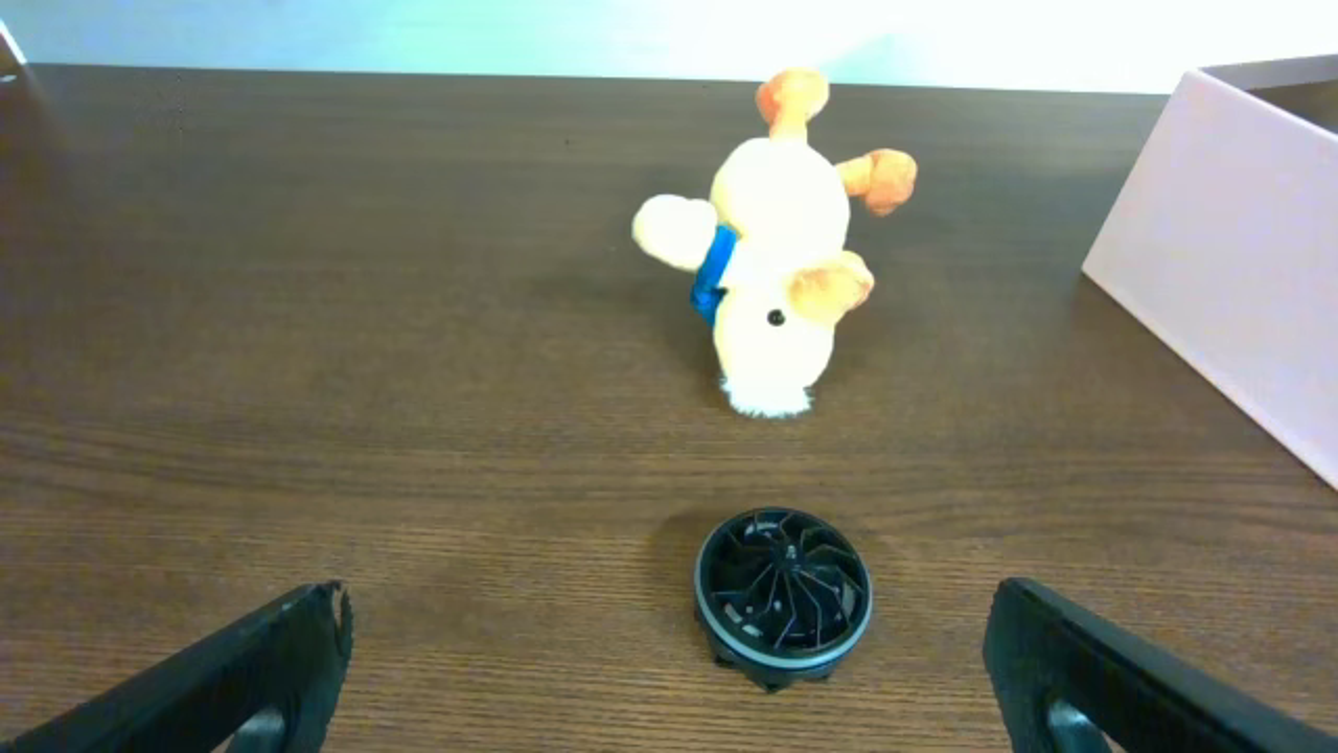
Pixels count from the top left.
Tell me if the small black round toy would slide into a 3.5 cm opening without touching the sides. no
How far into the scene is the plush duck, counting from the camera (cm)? roughly 26.7 cm
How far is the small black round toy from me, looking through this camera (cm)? roughly 19.6 cm
